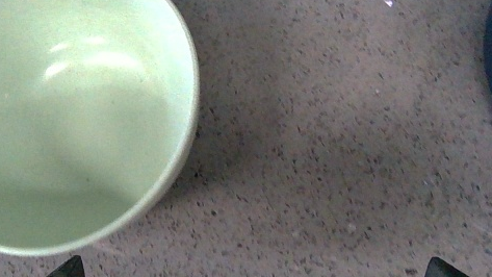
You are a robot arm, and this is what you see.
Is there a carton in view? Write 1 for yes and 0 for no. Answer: 0
how much do we shift the wrist sideways to center the fingers on the green bowl at (x=55, y=101)
A rough figure will do. Write numbers in words. Answer: left: ten centimetres
